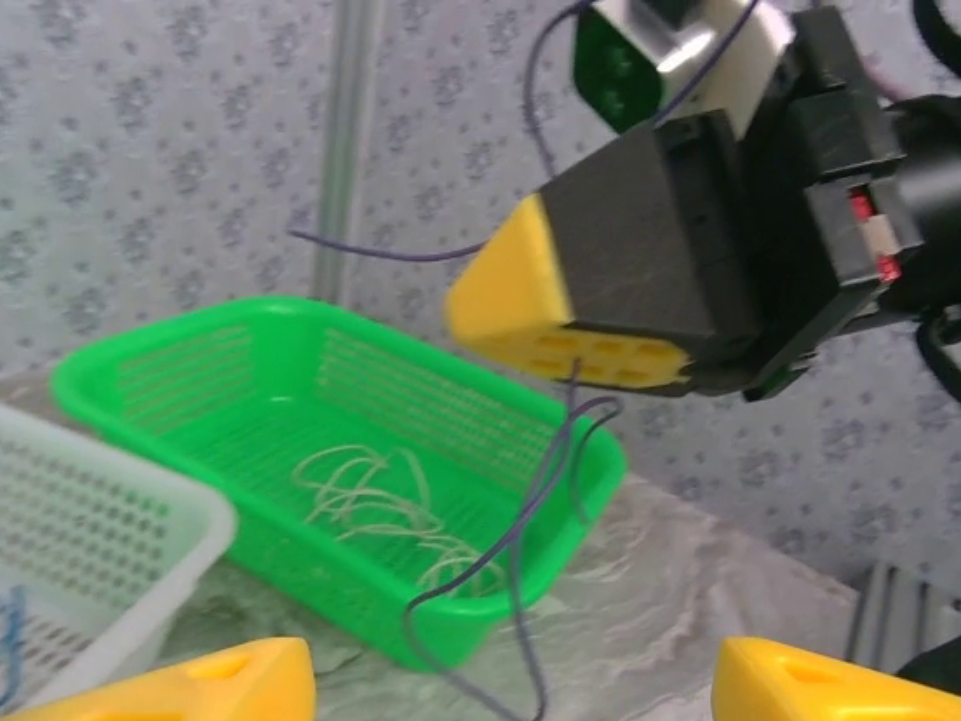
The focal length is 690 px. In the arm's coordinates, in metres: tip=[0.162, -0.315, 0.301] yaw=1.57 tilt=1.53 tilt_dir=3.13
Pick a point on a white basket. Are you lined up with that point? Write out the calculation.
White basket: pixel (108, 539)
Going straight down, the gripper lands: below the image
Error right in the image ≈ -0.188 m
Error up in the image ≈ 0.247 m
Image right, in the arm's axes = (cos(yaw), sin(yaw)) = (cos(1.57), sin(1.57)) = (0.001, 1.000)
Image up, in the arm's axes = (-sin(yaw), cos(yaw)) = (-1.000, 0.001)
Move = error right * image right + error up * image up = -0.188 * (0.001, 1.000) + 0.247 * (-1.000, 0.001) = (-0.247, -0.188) m
Goal = tip + move = (0.162, -0.315) + (-0.247, -0.188) = (-0.085, -0.503) m
Distance to move = sqrt((-0.247)^2 + (-0.188)^2) = 0.310 m
Lined up (within 0.02 m)? 0.310 >= 0.02, so no
